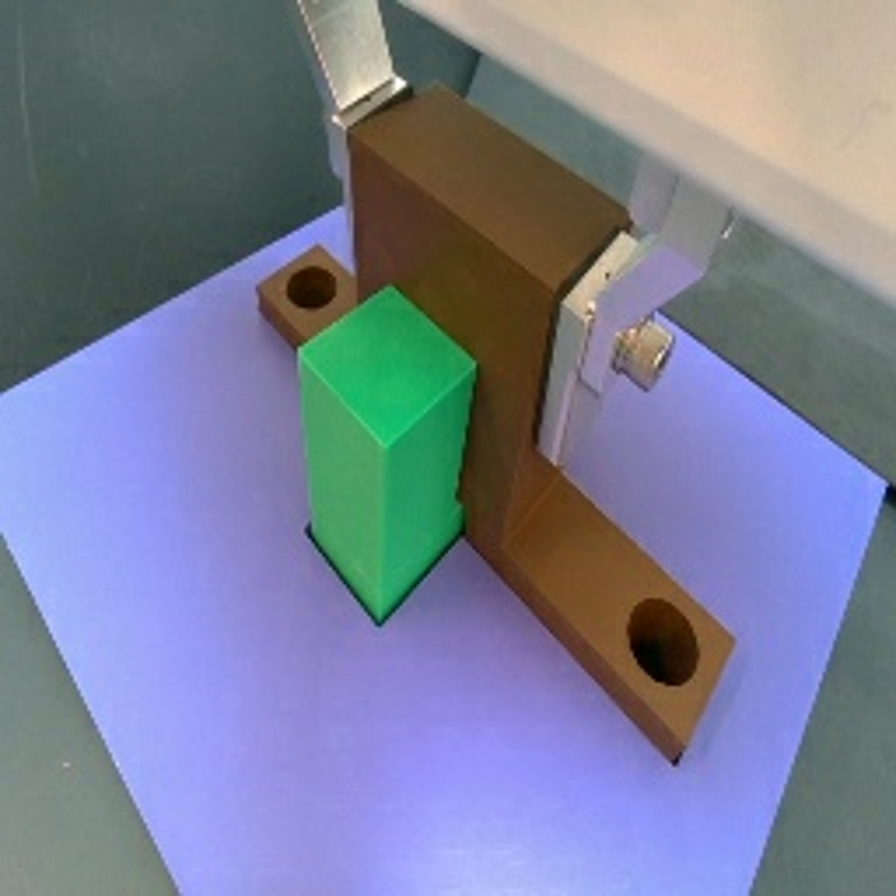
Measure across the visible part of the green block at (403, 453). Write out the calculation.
True size ~ 3.9 cm
Edges: (309, 460), (459, 450)
Size in pixels = sqrt((459 - 309)**2 + (460 - 450)**2) = 150 px
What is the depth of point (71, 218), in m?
0.242
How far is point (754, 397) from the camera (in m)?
0.222
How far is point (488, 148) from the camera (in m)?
0.127
